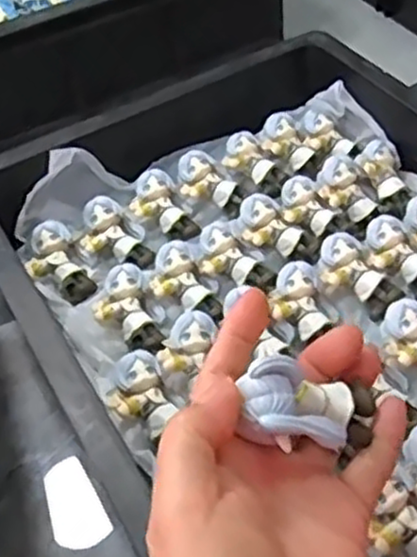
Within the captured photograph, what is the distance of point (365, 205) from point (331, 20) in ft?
1.095

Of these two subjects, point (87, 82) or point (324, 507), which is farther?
point (87, 82)

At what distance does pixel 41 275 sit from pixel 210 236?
0.118 metres

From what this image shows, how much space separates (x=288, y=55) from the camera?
0.564 metres

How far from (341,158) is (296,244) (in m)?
0.078

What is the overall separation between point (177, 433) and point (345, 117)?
374 mm

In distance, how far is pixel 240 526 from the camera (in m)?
0.237

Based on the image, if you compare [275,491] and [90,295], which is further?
[90,295]

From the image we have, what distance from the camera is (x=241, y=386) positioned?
0.275 meters

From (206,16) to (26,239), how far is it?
11.33 inches

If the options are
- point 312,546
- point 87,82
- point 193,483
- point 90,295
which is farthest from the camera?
point 87,82

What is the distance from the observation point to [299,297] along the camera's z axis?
0.450 metres

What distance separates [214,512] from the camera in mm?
236

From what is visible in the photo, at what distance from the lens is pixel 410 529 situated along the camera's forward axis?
0.354 meters

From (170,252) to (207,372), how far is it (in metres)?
0.191

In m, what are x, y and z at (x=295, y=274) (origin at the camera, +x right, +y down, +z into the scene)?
(0.055, -0.003, 0.453)

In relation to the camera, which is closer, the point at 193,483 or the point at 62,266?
the point at 193,483

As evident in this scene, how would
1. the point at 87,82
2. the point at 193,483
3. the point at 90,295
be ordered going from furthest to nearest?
the point at 87,82 > the point at 90,295 > the point at 193,483

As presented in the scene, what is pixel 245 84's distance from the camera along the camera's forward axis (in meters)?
0.571

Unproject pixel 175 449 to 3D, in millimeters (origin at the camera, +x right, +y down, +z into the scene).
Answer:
(-10, 55, 246)

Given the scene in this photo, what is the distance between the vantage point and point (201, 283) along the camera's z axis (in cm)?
48.0

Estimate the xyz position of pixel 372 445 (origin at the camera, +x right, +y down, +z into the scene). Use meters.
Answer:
(0.066, 0.066, 0.295)

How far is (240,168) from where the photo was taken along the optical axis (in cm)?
53.6
